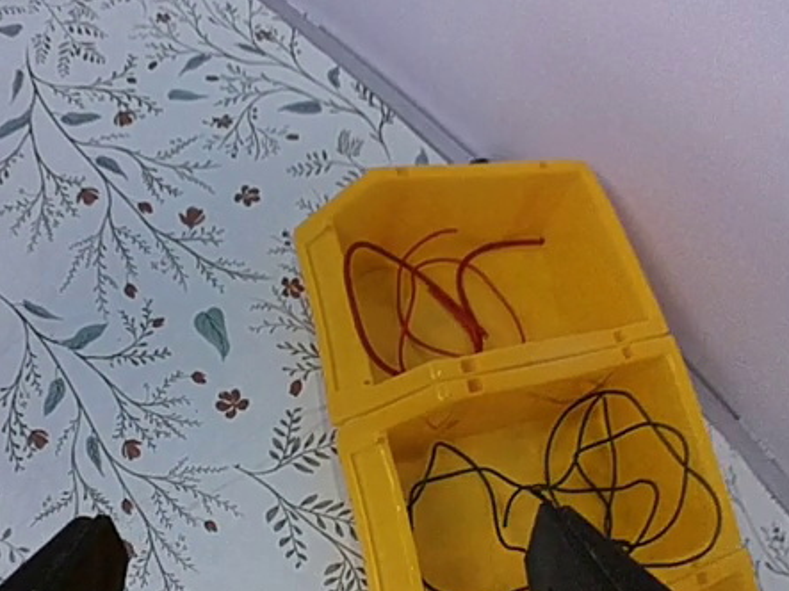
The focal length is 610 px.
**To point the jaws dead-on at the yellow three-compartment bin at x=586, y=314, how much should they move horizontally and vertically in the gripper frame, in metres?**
It's 0.166 m to the right and 0.101 m down in the gripper's frame.

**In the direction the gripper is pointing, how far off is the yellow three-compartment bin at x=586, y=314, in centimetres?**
Something like 22.8 cm.

